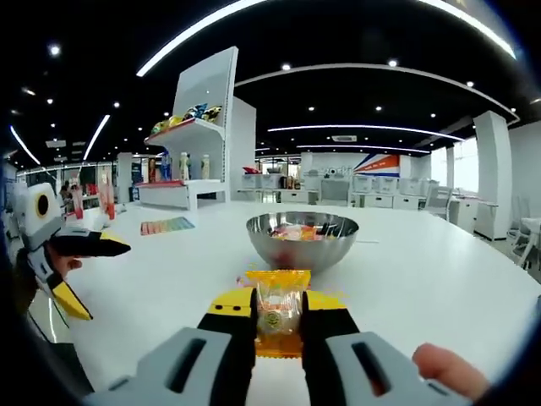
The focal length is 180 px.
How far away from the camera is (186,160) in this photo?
0.982 metres

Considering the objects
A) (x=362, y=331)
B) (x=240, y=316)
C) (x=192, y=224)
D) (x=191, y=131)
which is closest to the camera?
(x=240, y=316)

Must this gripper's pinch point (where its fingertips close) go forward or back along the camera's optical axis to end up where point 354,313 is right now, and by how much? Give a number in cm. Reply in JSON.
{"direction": "forward", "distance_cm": 6.0}

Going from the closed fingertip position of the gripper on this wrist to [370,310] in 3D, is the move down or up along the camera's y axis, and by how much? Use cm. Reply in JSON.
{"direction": "down", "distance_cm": 9.0}

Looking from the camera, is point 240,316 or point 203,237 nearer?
point 240,316

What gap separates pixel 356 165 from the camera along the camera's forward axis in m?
5.765

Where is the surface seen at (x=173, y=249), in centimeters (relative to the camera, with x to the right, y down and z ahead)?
(-26.6, 11.5, 38.8)

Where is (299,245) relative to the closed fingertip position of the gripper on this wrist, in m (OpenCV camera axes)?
(0.016, -0.002, 0.097)

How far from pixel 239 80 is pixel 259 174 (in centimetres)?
192.0

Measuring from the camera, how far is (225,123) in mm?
1149

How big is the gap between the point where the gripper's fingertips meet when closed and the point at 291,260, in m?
0.115

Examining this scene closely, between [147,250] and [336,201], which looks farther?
[336,201]

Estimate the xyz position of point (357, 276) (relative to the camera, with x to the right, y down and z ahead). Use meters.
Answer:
(0.143, 0.131, 0.282)

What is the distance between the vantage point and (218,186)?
3.750 feet

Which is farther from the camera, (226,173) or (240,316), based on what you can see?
(226,173)

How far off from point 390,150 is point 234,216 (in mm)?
6530

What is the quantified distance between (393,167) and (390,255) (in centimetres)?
647.5

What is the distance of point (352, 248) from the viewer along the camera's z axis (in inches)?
16.17

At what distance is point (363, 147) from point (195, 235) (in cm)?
643.5

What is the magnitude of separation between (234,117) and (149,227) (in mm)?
2975

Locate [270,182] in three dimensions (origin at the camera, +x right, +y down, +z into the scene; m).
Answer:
(-0.125, -0.339, 2.757)

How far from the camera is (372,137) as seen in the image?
5.422 m

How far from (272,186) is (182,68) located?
2656 mm

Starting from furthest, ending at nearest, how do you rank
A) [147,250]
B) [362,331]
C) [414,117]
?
[414,117] > [147,250] > [362,331]

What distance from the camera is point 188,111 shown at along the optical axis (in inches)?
36.93

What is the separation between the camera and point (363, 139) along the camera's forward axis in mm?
5567

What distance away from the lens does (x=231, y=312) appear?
70 millimetres
